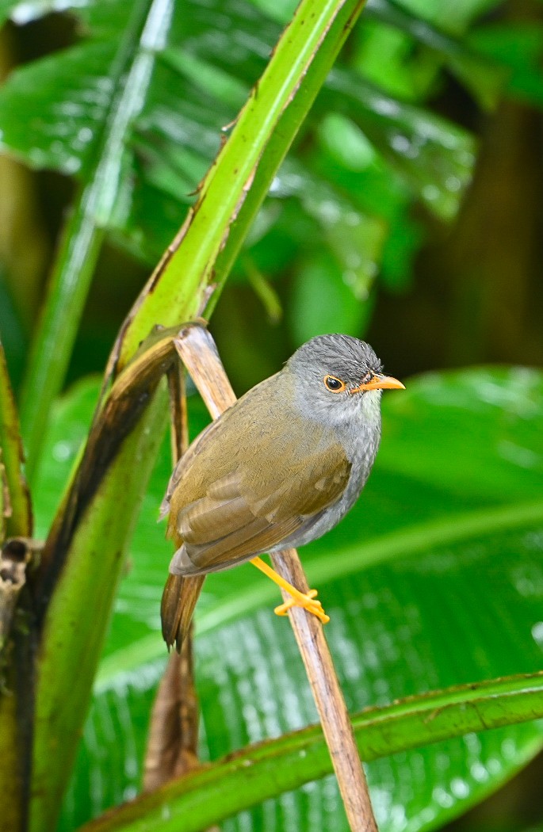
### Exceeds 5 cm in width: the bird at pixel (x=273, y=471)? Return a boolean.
True

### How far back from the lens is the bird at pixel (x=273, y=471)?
54.2 cm

